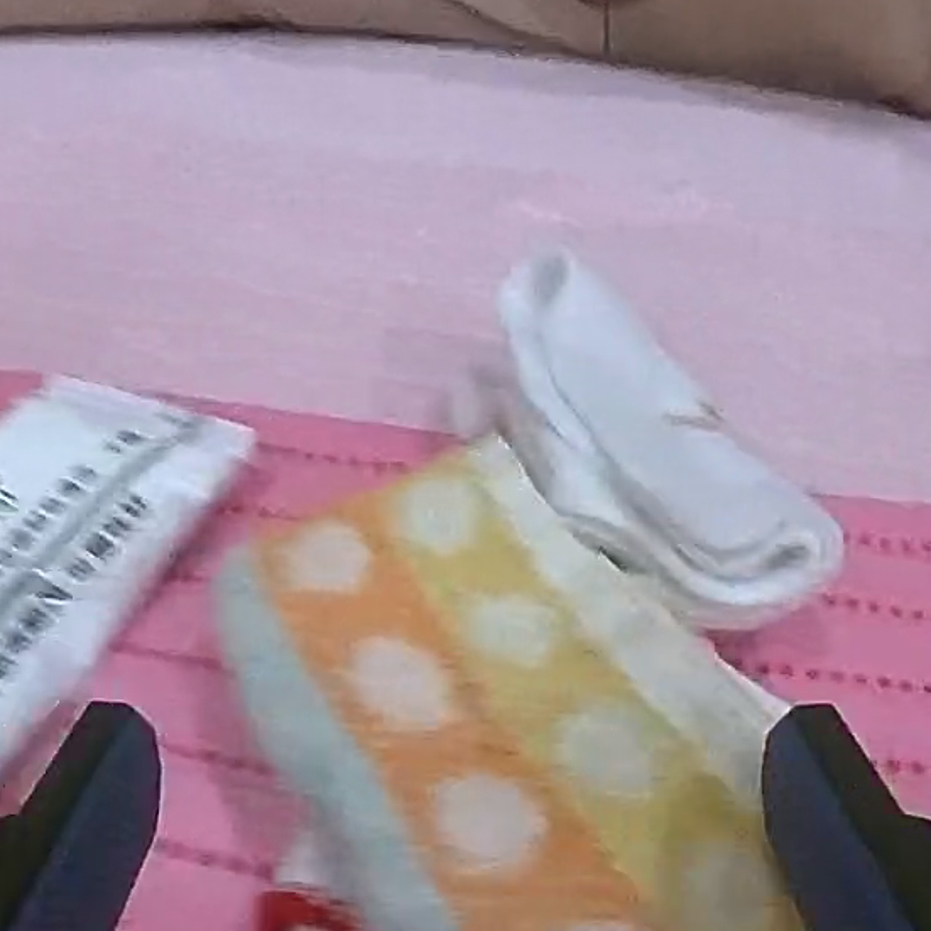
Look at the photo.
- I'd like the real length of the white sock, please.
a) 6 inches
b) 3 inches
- b
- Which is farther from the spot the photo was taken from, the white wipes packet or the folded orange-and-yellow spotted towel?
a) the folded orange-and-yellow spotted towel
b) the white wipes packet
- b
